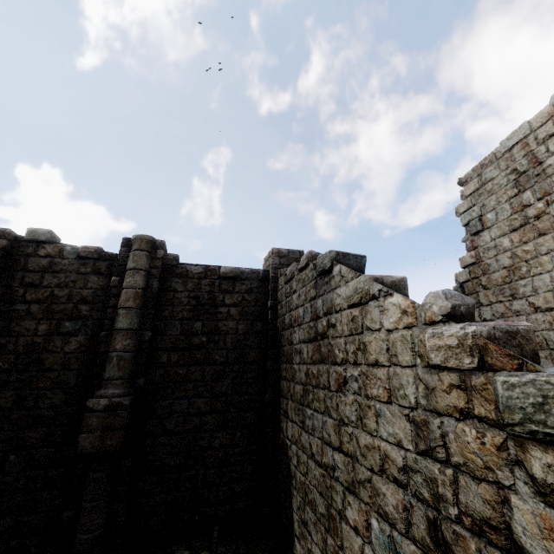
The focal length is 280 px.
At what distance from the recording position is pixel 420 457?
315 centimetres

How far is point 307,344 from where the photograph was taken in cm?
660

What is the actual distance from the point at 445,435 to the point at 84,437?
26.1 feet

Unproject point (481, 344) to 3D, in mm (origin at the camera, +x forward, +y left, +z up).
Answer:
(2616, -1928, -640)

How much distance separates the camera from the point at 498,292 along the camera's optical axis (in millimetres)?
7411

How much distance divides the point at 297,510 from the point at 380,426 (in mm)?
4221

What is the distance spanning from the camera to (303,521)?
237 inches

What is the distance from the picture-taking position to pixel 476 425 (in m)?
2.59

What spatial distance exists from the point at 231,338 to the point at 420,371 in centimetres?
682

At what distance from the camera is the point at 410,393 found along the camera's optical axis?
11.1ft

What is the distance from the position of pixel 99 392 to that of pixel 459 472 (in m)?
8.02

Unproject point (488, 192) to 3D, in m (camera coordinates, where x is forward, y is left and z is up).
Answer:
(7.82, -5.96, 2.36)

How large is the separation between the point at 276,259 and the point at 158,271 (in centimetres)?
402

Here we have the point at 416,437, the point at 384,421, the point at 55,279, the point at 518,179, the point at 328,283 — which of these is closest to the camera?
the point at 416,437

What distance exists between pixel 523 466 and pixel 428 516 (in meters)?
1.35

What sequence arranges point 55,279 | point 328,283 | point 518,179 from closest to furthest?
1. point 328,283
2. point 518,179
3. point 55,279

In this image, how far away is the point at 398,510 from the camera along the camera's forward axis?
3.38m

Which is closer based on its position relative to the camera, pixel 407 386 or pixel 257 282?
pixel 407 386

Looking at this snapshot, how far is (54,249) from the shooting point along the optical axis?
8.60 meters

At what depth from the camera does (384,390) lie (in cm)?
383

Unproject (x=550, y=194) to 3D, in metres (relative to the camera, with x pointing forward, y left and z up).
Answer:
(6.21, -6.13, 1.83)

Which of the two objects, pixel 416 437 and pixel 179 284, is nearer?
pixel 416 437

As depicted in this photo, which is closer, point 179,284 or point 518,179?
point 518,179
